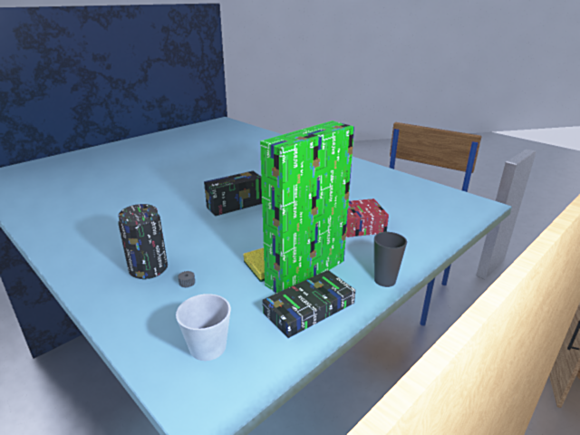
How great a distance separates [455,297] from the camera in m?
2.244

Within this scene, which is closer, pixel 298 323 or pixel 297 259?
pixel 298 323

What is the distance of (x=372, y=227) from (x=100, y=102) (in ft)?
4.068

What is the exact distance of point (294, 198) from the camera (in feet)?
2.608

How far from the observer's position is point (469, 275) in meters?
2.423

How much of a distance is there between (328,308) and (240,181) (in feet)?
1.716

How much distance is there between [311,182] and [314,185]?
0.038ft

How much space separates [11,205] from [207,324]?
2.838ft

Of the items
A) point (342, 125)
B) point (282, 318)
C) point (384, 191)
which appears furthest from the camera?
point (384, 191)

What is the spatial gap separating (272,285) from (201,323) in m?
0.181

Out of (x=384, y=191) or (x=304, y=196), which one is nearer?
(x=304, y=196)

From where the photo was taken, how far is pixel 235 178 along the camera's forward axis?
1222mm

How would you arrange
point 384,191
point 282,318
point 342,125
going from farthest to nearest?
point 384,191, point 342,125, point 282,318

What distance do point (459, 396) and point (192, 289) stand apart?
0.597 m

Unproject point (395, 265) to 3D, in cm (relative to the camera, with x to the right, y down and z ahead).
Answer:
(22.2, 10.2, 88.5)

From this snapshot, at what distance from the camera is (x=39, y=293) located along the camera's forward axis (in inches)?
70.12

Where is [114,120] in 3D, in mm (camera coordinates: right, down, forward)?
(-731, -402, 1757)

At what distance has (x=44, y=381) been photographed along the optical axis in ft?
5.754

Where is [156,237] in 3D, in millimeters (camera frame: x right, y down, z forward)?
(-287, 44, 906)

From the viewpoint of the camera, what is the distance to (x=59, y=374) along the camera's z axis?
1787 mm

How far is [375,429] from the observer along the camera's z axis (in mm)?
319

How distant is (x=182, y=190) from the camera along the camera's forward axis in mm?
1353

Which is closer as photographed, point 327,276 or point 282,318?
point 282,318
